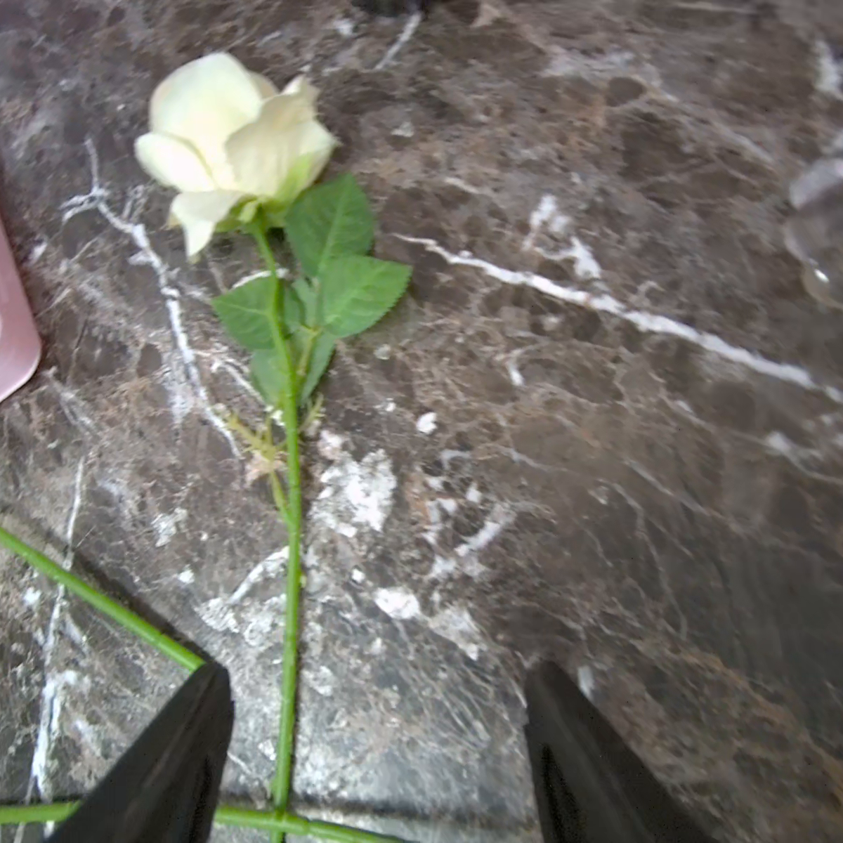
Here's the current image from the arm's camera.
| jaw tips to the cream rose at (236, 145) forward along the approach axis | 164 mm |
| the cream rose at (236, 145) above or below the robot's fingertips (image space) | above |
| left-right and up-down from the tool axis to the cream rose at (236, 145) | left 58 mm, then up 97 mm |
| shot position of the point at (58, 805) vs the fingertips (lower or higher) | lower |
